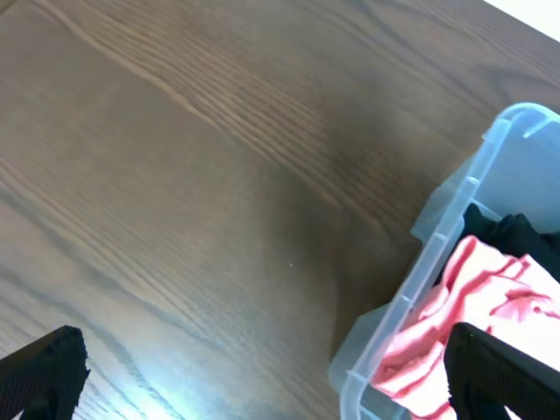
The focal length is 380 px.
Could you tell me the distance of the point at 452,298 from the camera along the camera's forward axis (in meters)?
0.27

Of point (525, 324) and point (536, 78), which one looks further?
point (536, 78)

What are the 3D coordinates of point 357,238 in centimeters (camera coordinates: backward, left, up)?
(-39.3, -7.8, -2.9)

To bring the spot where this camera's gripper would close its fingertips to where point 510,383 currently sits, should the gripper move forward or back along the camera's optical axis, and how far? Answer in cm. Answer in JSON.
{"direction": "back", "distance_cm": 2.1}

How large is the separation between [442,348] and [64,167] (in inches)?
14.78

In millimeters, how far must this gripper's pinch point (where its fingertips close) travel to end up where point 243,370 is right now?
276

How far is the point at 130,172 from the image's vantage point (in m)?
0.38

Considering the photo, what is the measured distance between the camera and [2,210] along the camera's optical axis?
358mm

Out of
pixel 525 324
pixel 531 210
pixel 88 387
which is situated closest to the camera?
pixel 525 324

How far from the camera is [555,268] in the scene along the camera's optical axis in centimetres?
30.7

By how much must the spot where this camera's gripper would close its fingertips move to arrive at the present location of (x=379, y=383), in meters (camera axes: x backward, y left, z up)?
(-0.167, -0.075, -0.085)

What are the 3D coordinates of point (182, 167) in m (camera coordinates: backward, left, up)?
(-0.392, 0.102, 0.045)

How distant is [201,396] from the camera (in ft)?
1.10

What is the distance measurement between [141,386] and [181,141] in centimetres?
24.2

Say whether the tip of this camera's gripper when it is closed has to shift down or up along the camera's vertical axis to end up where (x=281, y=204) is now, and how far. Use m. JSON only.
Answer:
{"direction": "up", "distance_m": 0.039}

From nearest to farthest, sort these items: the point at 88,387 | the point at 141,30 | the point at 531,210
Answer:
the point at 88,387, the point at 531,210, the point at 141,30

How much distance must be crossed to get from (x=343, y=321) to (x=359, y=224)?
0.10 m

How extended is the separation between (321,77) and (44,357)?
0.42 metres

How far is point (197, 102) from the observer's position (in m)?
0.41

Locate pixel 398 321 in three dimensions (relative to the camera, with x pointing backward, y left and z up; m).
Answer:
(-0.239, -0.073, -0.069)

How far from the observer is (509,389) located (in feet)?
0.25

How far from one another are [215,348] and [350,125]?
10.80 inches

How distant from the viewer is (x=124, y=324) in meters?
0.34

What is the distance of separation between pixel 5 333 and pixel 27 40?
32.0 centimetres

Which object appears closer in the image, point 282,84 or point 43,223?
point 43,223

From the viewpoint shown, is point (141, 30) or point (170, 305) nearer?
point (170, 305)

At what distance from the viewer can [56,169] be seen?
0.38 metres
